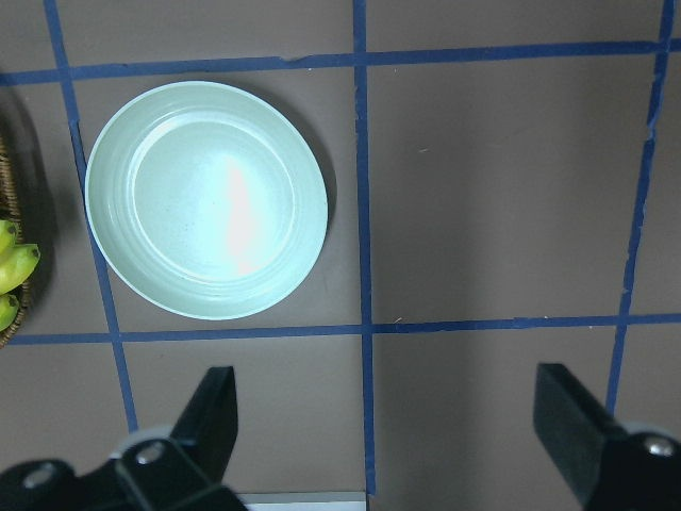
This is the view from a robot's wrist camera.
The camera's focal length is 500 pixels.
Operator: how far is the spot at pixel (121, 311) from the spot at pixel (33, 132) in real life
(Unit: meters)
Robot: My estimate is 0.171m.
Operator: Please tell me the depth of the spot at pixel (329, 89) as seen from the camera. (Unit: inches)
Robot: Maybe 15.8in.
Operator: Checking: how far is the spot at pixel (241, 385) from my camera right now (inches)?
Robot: Estimated at 19.3in.
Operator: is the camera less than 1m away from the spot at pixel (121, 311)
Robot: Yes.
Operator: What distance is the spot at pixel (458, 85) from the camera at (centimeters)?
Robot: 40.0cm.
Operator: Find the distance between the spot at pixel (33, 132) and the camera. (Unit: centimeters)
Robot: Around 41.4cm.
